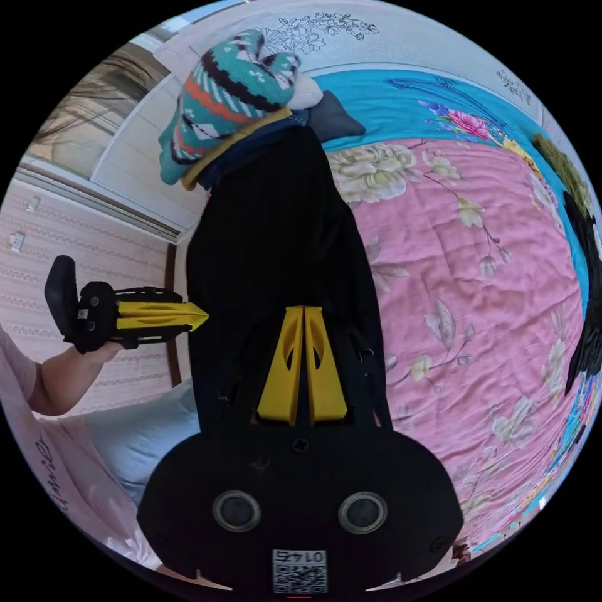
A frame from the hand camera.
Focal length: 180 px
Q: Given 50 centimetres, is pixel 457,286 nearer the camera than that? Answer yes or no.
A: yes
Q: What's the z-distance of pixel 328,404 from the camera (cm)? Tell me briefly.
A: The camera sees pixel 328,404 at a depth of 6.1 centimetres.
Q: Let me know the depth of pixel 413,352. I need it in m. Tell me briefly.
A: Pixel 413,352 lies at roughly 0.207 metres from the camera.
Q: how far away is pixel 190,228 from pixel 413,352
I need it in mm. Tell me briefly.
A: Straight-line distance, pixel 413,352 to pixel 190,228: 1902 millimetres.
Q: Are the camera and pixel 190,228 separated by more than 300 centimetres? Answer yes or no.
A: no
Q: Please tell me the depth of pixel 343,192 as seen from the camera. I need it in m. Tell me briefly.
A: Pixel 343,192 has a depth from the camera of 0.259 metres.
